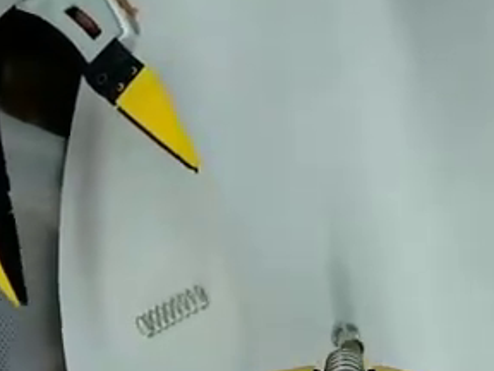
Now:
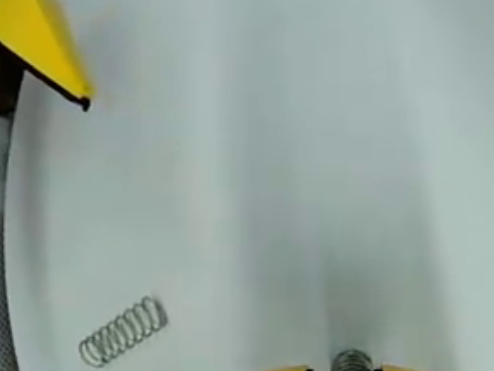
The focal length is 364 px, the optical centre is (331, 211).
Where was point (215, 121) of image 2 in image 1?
[250, 159]
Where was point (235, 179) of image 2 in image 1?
[264, 202]
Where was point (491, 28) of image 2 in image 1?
[454, 101]
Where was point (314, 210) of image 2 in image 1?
[319, 227]
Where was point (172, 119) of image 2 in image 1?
[217, 153]
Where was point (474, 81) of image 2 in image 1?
[435, 143]
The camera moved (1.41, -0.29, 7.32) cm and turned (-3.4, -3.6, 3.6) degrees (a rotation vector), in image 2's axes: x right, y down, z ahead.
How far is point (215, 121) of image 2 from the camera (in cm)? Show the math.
Match in image 1: (250, 159)
Lens distortion: too large to triangulate
Depth by eye ≈ 16.3 cm
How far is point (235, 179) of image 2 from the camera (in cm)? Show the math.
Match in image 1: (264, 202)
Lens distortion: small
With the camera's turn undone = (264, 202) rotated by (3.4, 3.6, -3.6) degrees = (286, 184)
Parallax in x = 286 − 235 = 51 px
Pixels from centre = 286 − 331 = -45 px
Depth = (focal length × move right − pixels from centre × move ahead) ÷ parallax = (364 × 1.41 − (-45) × 7.32) ÷ 51 = (513.24 − (-329.4)) ÷ 51 = 842.64 ÷ 51 = 16.5 cm
